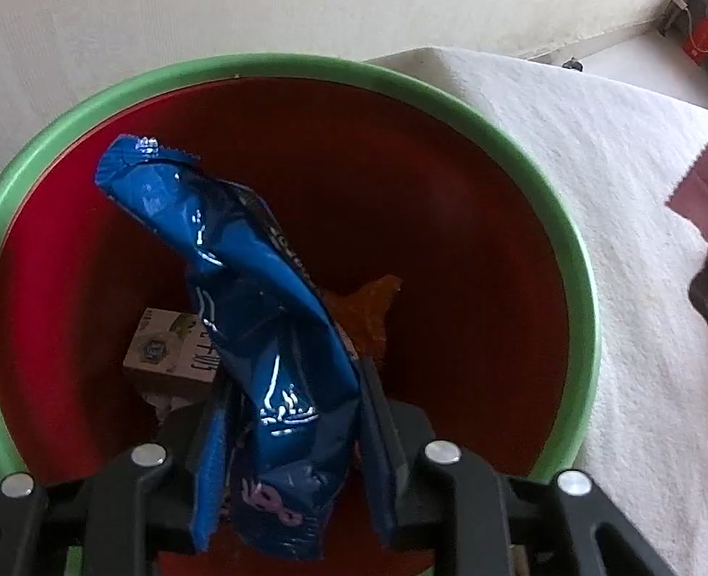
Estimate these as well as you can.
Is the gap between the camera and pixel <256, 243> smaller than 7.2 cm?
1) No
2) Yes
1
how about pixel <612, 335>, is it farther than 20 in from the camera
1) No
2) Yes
1
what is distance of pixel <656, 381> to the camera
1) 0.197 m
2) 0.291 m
1
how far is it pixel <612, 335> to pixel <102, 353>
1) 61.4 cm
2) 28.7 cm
2
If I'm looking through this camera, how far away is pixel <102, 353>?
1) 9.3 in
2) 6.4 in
1
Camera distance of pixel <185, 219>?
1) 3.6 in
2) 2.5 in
1
